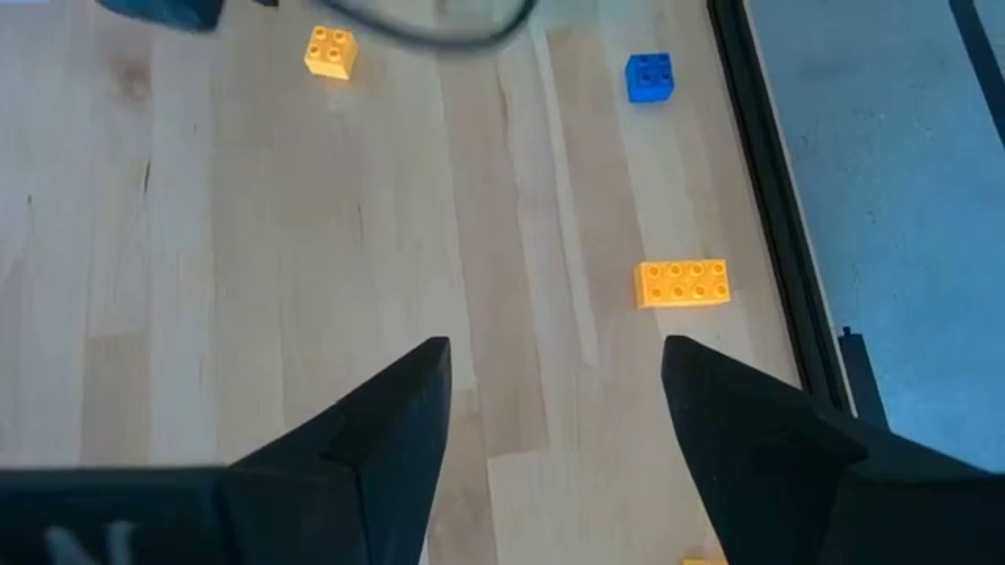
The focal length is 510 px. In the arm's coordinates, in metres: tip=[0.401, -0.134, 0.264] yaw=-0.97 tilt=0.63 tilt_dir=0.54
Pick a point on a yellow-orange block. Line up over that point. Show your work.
Yellow-orange block: at (676, 283)
Where the gripper would land: (499, 403)
Offset right in the image ~ 0.130 m
Offset up in the image ~ 0.085 m
Image right, in the arm's axes = (cos(yaw), sin(yaw)) = (cos(-0.97), sin(-0.97)) = (0.565, -0.825)
Image up, in the arm's axes = (-sin(yaw), cos(yaw)) = (0.825, 0.565)
Move = offset right * image right + offset up * image up = 0.130 * (0.565, -0.825) + 0.085 * (0.825, 0.565) = (0.144, -0.059) m
New position = tip + move = (0.401, -0.134) + (0.144, -0.059) = (0.545, -0.193) m
Length of the move = sqrt(0.144**2 + (-0.059)**2) = 0.156 m
Already lined up (within 0.02 m)? 0.156 >= 0.02, so no
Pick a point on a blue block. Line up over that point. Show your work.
Blue block: at (647, 69)
Where the gripper would land: (499, 403)
Offset right in the image ~ 0.120 m
Offset up in the image ~ 0.263 m
Image right, in the arm's axes = (cos(yaw), sin(yaw)) = (cos(-0.97), sin(-0.97)) = (0.565, -0.825)
Image up, in the arm's axes = (-sin(yaw), cos(yaw)) = (0.825, 0.565)
Move = offset right * image right + offset up * image up = 0.120 * (0.565, -0.825) + 0.263 * (0.825, 0.565) = (0.285, 0.050) m
New position = tip + move = (0.401, -0.134) + (0.285, 0.050) = (0.686, -0.084) m
Length of the move = sqrt(0.285**2 + 0.050**2) = 0.289 m
Already lined up (within 0.02 m)? 0.289 >= 0.02, so no
